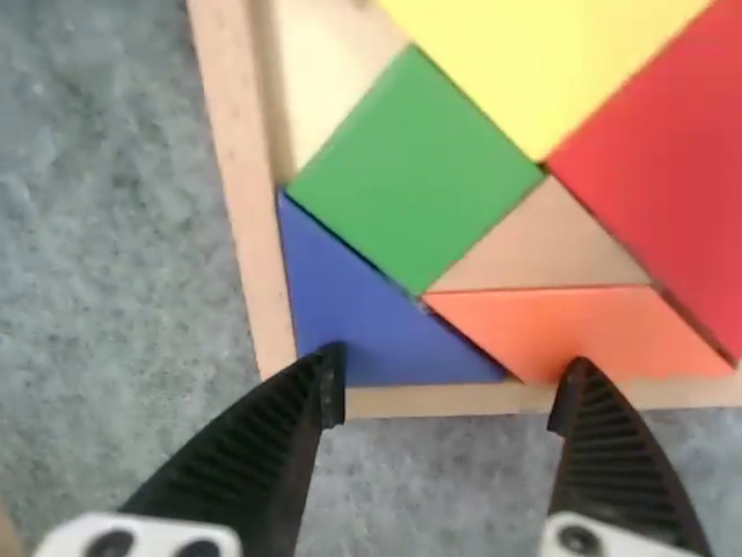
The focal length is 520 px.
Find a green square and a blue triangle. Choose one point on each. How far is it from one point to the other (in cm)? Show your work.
Green square: at (412, 168), depth ≈ 10.1 cm
Blue triangle: at (361, 319), depth ≈ 11.8 cm
Difference in the image plane ≈ 3.2 cm
Depth difference = 11.8 - 10.1 = 1.7 cm
Total distance = √(difference in the image plane² + depth difference²) = √(3.2² + 1.7²) = 3.6 cm
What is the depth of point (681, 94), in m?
0.095
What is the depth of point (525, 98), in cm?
9.6
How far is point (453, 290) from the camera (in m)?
0.114
